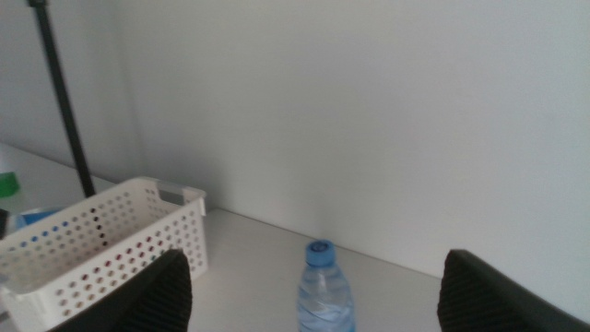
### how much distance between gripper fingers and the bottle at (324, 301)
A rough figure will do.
33 cm

